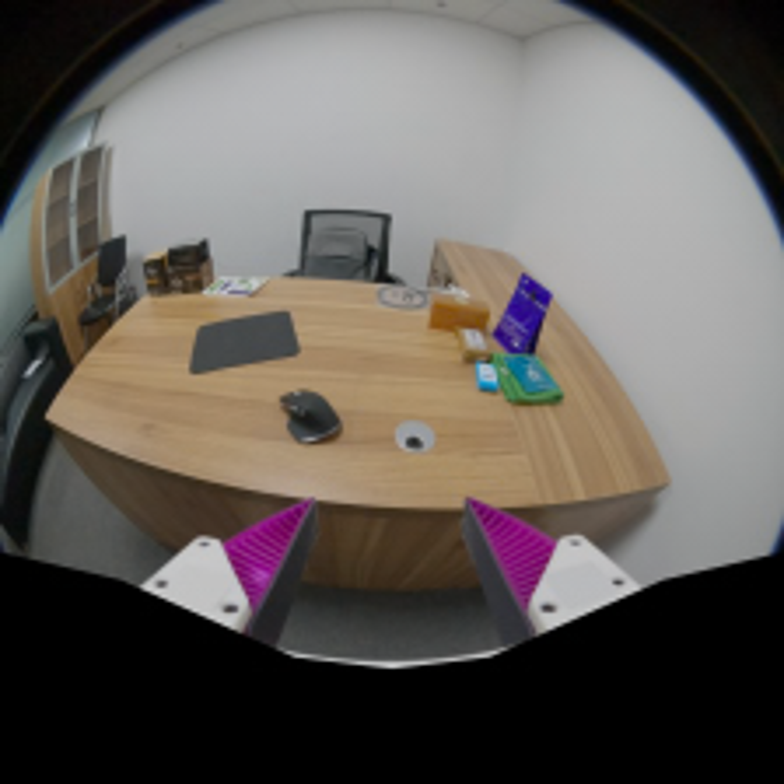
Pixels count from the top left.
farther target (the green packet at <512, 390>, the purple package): The purple package.
